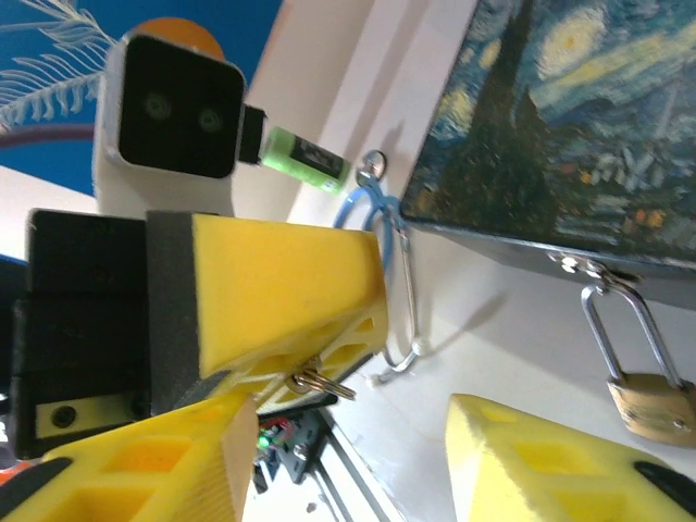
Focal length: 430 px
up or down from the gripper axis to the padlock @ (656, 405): Down
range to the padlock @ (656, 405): 16.6 centimeters
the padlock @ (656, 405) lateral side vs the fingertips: Right
